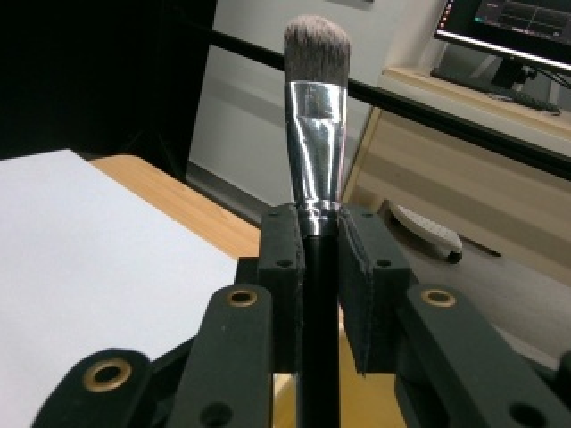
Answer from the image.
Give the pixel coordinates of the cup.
I can't see the cup here.

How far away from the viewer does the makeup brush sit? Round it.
It's about 0.09 m away.

